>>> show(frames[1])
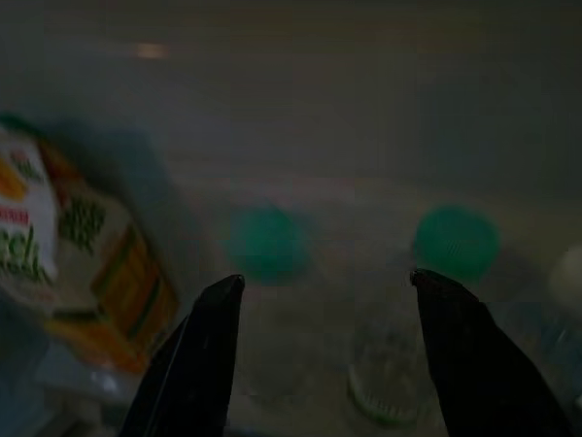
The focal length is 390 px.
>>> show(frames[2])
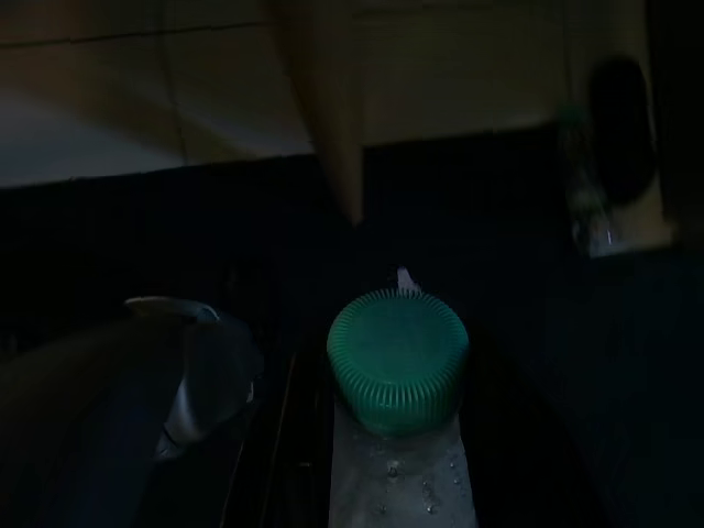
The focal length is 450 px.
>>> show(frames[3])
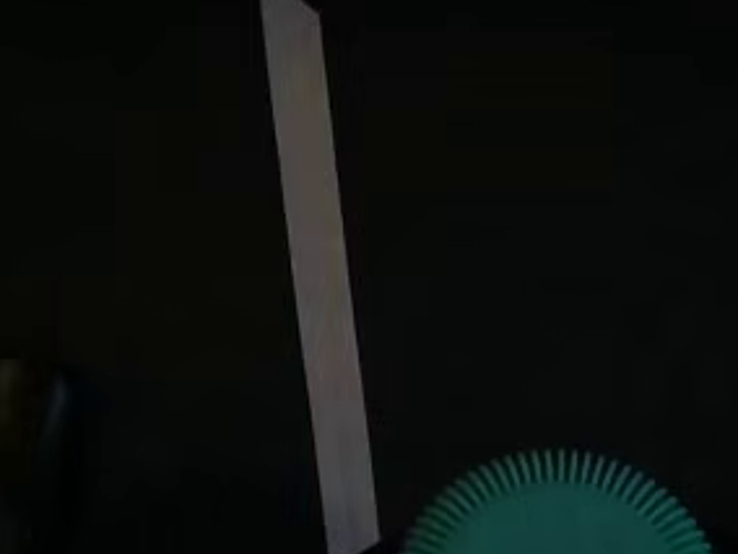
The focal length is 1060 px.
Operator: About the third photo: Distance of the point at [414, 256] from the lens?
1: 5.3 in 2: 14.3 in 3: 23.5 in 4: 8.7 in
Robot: 3
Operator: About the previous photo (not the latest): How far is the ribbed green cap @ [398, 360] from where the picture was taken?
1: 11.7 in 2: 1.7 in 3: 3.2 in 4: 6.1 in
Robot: 3
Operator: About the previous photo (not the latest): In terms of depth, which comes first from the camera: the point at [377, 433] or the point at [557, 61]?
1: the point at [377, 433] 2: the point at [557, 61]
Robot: 1
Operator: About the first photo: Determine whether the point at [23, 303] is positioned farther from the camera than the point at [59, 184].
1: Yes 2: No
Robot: 1
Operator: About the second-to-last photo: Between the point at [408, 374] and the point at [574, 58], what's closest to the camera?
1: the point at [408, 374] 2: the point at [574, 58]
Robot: 1
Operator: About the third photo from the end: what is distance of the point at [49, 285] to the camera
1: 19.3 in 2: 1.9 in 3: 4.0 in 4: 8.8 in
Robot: 4
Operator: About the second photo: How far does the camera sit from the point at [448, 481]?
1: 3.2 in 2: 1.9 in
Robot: 1
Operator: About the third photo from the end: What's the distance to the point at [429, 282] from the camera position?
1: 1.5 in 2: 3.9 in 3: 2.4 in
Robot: 2
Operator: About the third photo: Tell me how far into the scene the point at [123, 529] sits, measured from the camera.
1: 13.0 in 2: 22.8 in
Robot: 2
